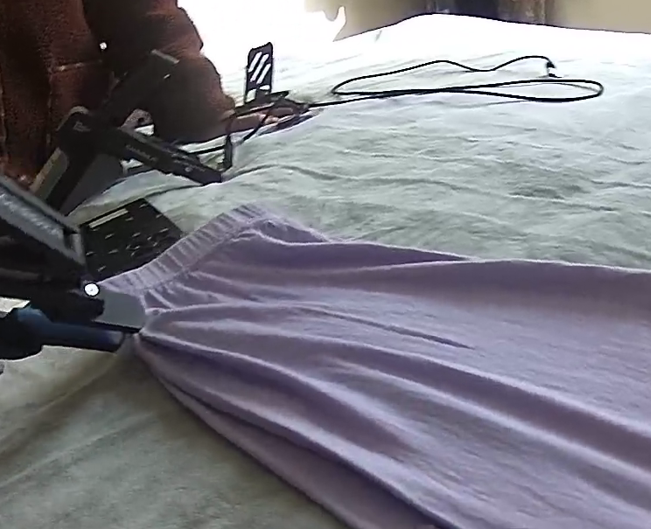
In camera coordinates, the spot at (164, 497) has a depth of 21.3 cm.
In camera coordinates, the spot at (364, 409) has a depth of 22.4 cm.
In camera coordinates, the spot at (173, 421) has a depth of 25.4 cm.
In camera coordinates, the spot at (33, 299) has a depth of 22.8 cm.
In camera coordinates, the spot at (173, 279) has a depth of 33.0 cm.
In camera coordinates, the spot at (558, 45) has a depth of 119.2 cm.
